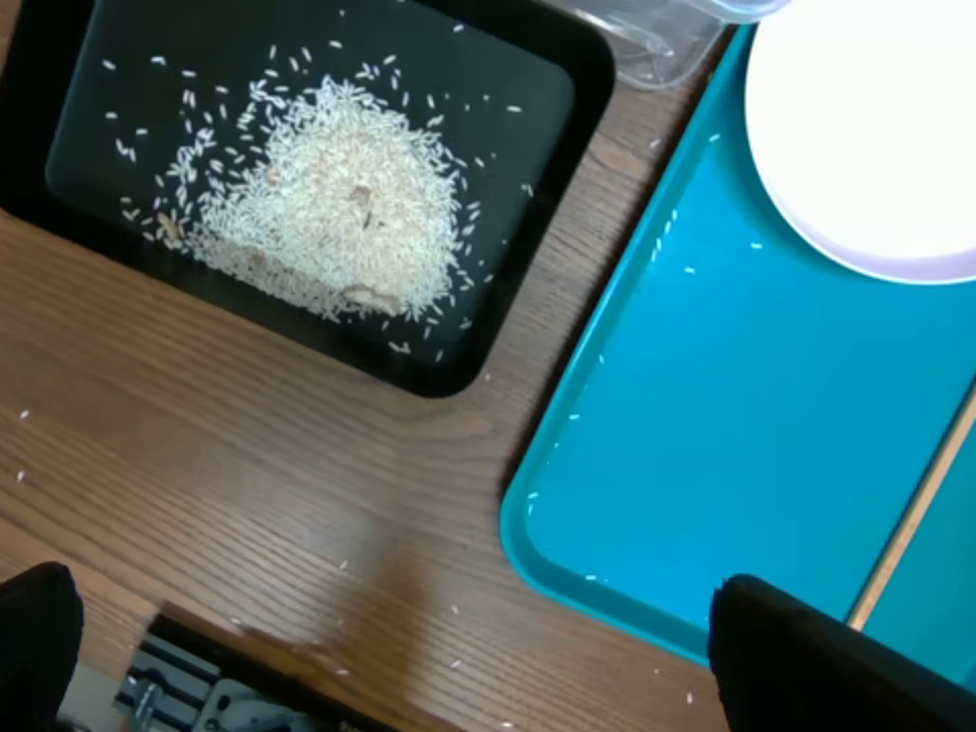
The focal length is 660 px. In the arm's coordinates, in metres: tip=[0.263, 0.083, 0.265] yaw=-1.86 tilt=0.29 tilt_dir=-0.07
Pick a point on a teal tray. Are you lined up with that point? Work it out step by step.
Teal tray: pixel (769, 377)
Where the gripper would land: (428, 344)
Offset right in the image ~ 0.181 m
Offset up in the image ~ -0.013 m
Image right, in the arm's axes = (cos(yaw), sin(yaw)) = (cos(-1.86), sin(-1.86)) = (-0.285, -0.958)
Image up, in the arm's axes = (-sin(yaw), cos(yaw)) = (0.958, -0.285)
Move = offset right * image right + offset up * image up = 0.181 * (-0.285, -0.958) + (-0.013) * (0.958, -0.285) = (-0.064, -0.170) m
Goal = tip + move = (0.263, 0.083) + (-0.064, -0.170) = (0.199, -0.087) m
Length of the move = sqrt((-0.064)**2 + (-0.170)**2) = 0.182 m
Lined up (within 0.02 m)? 0.182 >= 0.02, so no
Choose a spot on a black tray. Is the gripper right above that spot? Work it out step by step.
Black tray: pixel (525, 57)
Where the gripper would land: (428, 344)
Offset right in the image ~ 0.045 m
Offset up in the image ~ 0.146 m
Image right, in the arm's axes = (cos(yaw), sin(yaw)) = (cos(-1.86), sin(-1.86)) = (-0.285, -0.958)
Image up, in the arm's axes = (-sin(yaw), cos(yaw)) = (0.958, -0.285)
Move = offset right * image right + offset up * image up = 0.045 * (-0.285, -0.958) + 0.146 * (0.958, -0.285) = (0.127, -0.085) m
Goal = tip + move = (0.263, 0.083) + (0.127, -0.085) = (0.390, -0.002) m
Length of the move = sqrt(0.127**2 + (-0.085)**2) = 0.153 m
Lined up (within 0.02 m)? 0.153 >= 0.02, so no
